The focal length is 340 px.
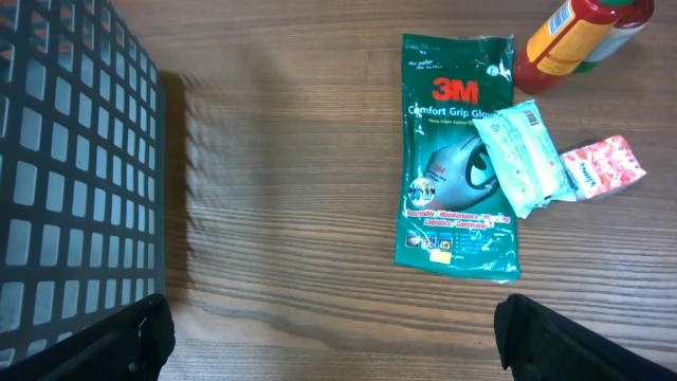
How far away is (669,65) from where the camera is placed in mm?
425

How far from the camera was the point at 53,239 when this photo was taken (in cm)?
22.5

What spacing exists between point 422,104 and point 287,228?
0.728 ft

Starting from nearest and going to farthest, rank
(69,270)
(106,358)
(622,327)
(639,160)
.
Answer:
(106,358)
(69,270)
(622,327)
(639,160)

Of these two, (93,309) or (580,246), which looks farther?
(580,246)

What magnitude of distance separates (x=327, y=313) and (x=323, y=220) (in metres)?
0.106

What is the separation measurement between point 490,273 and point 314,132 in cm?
26.3

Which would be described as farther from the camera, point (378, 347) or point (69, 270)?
point (378, 347)

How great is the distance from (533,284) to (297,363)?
27.5 centimetres

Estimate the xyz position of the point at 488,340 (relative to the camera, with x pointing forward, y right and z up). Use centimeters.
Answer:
(36.7, 16.6, -16.1)

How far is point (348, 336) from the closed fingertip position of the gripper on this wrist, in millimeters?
310

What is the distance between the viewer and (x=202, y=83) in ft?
1.530

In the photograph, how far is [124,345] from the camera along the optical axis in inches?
2.96

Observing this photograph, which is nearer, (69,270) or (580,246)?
(69,270)

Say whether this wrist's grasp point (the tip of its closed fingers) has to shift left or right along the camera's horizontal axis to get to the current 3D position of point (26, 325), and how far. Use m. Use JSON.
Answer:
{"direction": "left", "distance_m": 0.178}

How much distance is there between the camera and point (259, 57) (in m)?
0.469

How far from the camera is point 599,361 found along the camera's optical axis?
0.062 m

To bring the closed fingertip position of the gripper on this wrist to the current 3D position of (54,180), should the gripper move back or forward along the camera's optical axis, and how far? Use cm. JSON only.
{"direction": "forward", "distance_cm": 13.5}

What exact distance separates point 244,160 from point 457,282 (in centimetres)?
29.3

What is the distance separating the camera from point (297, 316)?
0.386 m

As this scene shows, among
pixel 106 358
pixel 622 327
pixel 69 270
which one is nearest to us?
pixel 106 358

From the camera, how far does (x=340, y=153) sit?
1.404 ft

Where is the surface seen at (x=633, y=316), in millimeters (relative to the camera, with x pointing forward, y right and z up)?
(363, 320, -134)

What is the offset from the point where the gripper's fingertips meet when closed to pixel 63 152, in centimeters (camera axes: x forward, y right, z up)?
(14.7, -19.2, 6.1)

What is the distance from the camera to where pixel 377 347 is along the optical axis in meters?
0.373

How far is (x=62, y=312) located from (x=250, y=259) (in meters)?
0.197

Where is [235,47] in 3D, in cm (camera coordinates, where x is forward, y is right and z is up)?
(47.6, -13.8, 20.1)
